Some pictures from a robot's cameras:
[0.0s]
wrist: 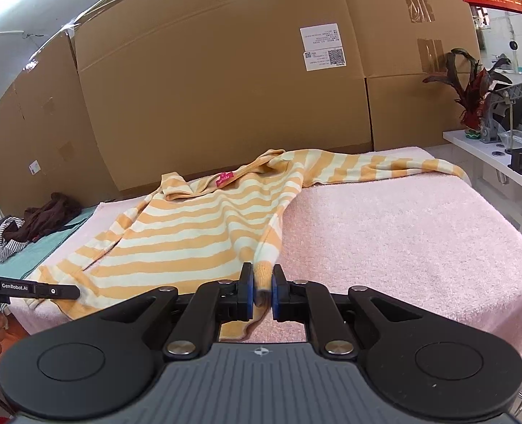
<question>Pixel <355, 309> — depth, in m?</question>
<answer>Maybe 0.079 m.</answer>
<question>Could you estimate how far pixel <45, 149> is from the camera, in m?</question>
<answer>0.609 m or so.</answer>
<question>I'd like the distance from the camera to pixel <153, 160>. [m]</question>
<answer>Depth: 0.539 m.</answer>
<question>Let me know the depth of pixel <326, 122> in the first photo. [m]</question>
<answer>0.462 m, roughly.</answer>
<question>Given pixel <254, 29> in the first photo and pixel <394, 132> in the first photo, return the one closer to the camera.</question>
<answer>It looks like pixel <254, 29> in the first photo is nearer.</answer>
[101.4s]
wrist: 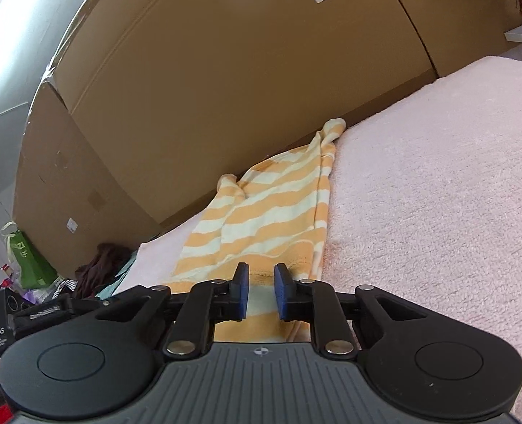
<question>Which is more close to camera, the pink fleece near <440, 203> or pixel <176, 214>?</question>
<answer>the pink fleece near <440, 203></answer>
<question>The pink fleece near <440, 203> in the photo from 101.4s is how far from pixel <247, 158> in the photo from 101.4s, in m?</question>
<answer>Around 0.338 m, point to point.</answer>
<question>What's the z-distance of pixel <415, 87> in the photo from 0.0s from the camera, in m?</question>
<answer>Somewhere near 0.410 m.</answer>
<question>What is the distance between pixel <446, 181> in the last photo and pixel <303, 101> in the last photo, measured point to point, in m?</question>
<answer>Roughly 0.263 m.</answer>
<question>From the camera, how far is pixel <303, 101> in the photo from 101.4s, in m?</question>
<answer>Its depth is about 0.365 m.</answer>
